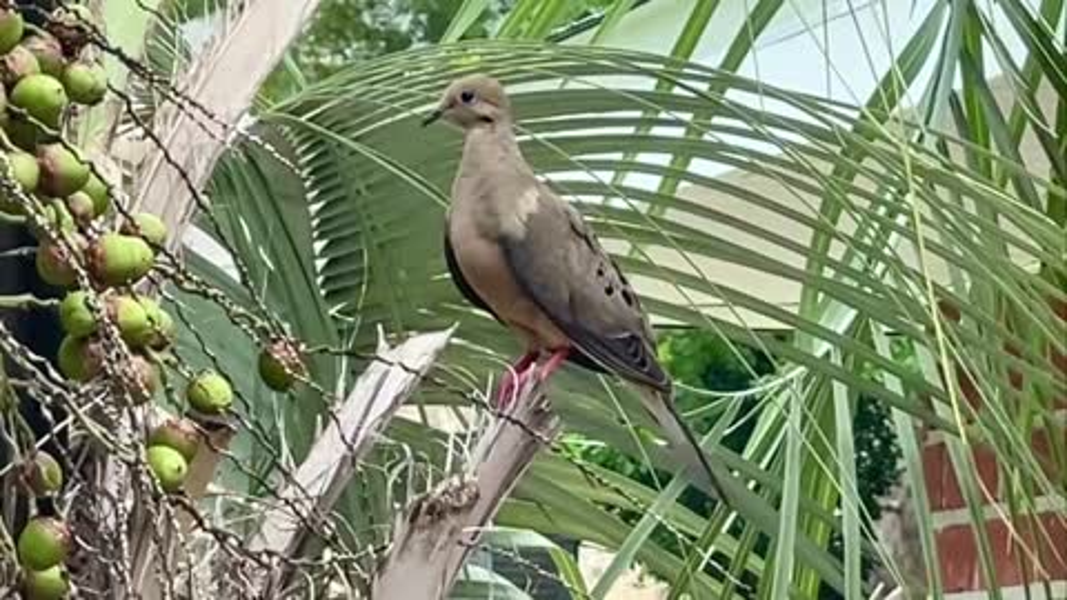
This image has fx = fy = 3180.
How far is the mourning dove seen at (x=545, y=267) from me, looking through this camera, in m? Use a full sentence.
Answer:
Along the camera's viewing axis, the mourning dove seen at (x=545, y=267) is 1.843 m out.
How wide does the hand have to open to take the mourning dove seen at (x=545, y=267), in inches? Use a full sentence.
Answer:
Side to side, the width of the mourning dove seen at (x=545, y=267) is about 3.0 in.
